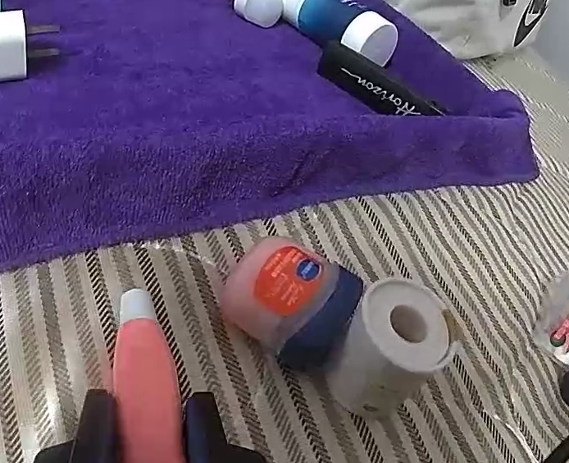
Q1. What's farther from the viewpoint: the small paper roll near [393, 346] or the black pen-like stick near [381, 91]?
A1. black pen-like stick

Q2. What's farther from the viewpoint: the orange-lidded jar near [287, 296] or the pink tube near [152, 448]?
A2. orange-lidded jar

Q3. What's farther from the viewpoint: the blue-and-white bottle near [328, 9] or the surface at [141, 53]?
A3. blue-and-white bottle near [328, 9]

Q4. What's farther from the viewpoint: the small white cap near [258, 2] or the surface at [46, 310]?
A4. small white cap near [258, 2]

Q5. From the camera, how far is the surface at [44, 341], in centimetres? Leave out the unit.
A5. 12.4

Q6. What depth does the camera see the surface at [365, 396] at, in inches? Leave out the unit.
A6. 5.3

